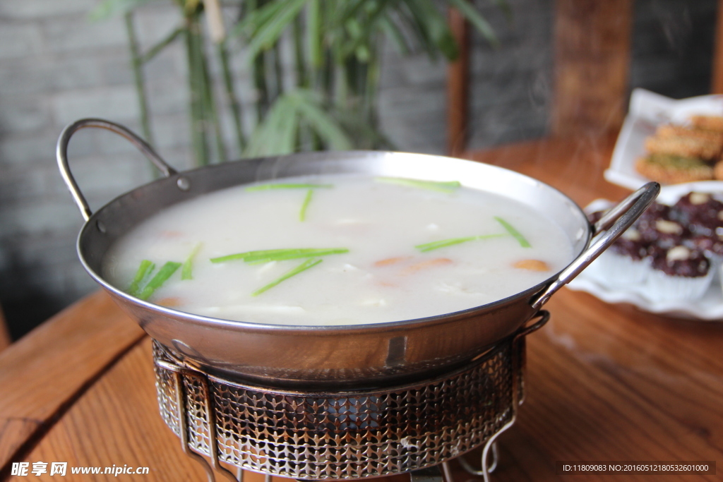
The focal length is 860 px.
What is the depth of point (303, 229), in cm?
59.9
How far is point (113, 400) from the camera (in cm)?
60.5
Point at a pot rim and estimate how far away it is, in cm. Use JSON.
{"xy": [329, 327], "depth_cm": 40.6}
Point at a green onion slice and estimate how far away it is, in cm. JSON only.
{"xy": [279, 255], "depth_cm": 54.0}
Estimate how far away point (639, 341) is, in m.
0.643
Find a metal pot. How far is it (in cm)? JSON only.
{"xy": [352, 340], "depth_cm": 41.4}
